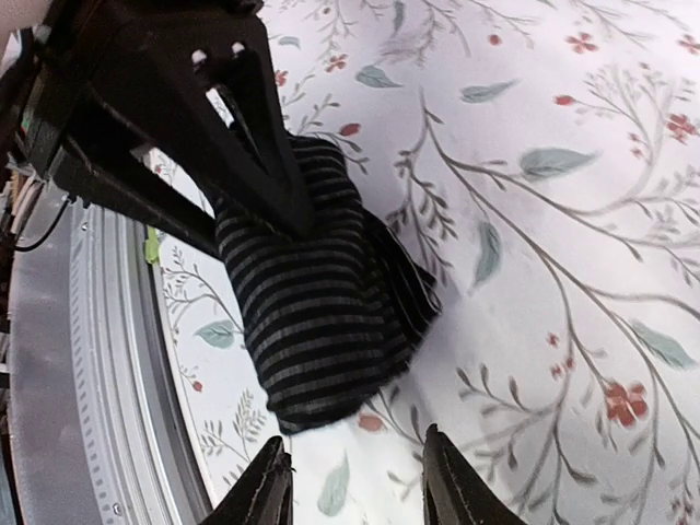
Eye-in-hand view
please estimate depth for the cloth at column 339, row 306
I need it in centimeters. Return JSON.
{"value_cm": 10.4}
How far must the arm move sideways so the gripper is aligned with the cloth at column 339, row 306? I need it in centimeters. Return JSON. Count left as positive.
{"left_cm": 0.5}
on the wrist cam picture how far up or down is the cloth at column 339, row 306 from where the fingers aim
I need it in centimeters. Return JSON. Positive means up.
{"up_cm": 3.1}
